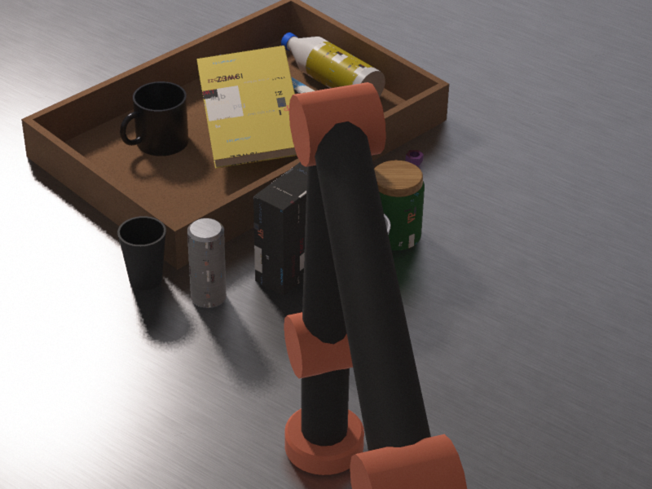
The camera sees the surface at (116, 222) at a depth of two hundred forty-six centimetres.
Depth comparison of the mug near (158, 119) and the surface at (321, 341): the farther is the mug near (158, 119).
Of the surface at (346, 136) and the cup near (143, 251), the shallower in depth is the surface at (346, 136).
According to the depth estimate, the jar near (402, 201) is two hundred thirty-five centimetres from the camera.
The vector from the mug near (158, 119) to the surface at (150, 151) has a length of seven centimetres.
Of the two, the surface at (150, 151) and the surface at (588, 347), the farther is the surface at (150, 151).
